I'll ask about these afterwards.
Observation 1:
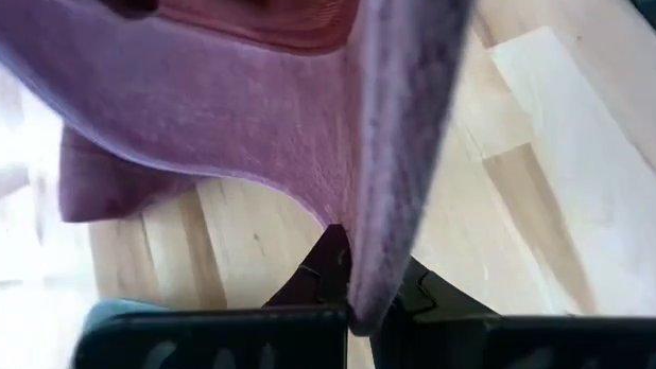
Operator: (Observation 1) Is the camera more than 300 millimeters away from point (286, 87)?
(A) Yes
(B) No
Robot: (B) No
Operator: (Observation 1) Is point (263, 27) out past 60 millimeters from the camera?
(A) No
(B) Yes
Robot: (B) Yes
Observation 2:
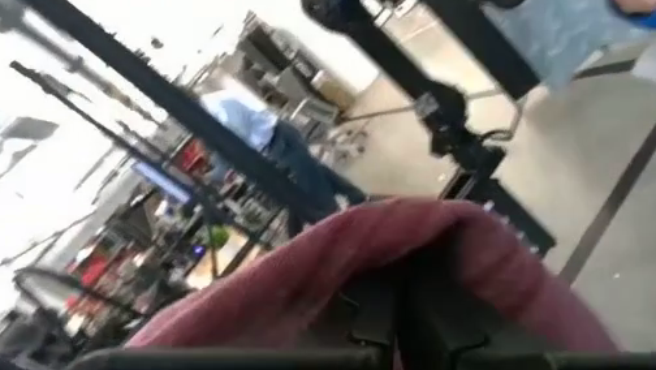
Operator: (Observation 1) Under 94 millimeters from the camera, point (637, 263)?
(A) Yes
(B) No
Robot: (B) No
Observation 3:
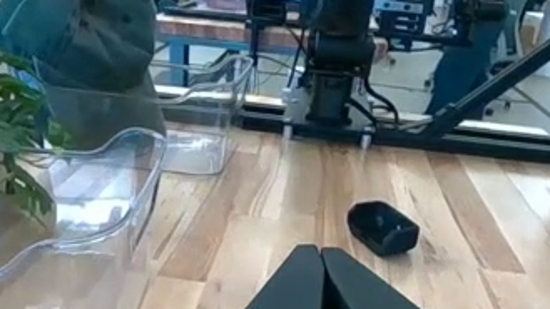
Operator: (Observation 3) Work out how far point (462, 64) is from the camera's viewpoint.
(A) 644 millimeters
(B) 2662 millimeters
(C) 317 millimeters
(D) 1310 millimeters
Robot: (B) 2662 millimeters
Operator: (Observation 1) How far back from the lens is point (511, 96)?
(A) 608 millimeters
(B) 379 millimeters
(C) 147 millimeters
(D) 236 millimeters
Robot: (D) 236 millimeters
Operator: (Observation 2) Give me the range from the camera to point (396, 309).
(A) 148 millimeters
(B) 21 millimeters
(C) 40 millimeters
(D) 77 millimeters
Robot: (D) 77 millimeters
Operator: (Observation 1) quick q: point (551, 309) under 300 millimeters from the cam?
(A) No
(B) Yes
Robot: (B) Yes
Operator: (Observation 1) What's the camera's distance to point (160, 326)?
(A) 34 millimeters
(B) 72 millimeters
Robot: (A) 34 millimeters
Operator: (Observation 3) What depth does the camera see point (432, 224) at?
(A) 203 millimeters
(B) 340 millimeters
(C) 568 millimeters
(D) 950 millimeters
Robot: (C) 568 millimeters
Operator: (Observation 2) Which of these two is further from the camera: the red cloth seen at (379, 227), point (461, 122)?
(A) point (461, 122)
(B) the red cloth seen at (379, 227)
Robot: (A) point (461, 122)
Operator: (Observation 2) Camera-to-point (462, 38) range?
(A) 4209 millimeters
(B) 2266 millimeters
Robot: (B) 2266 millimeters
